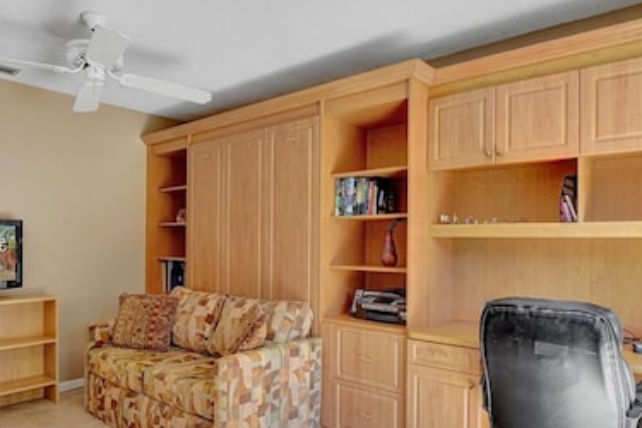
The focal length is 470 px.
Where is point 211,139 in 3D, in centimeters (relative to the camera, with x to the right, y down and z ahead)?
(-91, -61, 402)

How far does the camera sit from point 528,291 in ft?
8.90

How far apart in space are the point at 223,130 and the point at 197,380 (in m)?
2.05

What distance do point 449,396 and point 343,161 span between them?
170 cm

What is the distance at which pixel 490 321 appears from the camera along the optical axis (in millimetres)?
1987

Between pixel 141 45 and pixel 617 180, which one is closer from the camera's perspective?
pixel 617 180

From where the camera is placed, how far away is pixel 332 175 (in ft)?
10.6

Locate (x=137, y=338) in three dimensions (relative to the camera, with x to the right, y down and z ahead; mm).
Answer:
(-1360, 935, 3507)

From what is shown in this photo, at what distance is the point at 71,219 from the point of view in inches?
162

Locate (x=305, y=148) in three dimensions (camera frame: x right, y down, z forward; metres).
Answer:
(-0.10, -0.44, 3.29)

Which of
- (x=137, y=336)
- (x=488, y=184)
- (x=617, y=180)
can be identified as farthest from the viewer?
(x=137, y=336)

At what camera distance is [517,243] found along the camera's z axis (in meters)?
2.77

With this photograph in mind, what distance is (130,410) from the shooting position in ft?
9.92

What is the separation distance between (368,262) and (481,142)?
50.0 inches

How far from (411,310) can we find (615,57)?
1.63 m

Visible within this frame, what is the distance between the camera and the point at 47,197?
13.1 feet

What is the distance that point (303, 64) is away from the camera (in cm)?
342

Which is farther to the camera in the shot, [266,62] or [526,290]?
[266,62]

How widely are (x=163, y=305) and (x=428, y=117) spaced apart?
2.38 m

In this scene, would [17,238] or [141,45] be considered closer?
[141,45]

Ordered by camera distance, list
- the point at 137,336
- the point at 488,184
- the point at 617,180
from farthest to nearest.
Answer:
the point at 137,336 → the point at 488,184 → the point at 617,180

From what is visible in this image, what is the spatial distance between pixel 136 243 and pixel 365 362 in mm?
2720

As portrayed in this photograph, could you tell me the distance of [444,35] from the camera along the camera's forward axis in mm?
2910
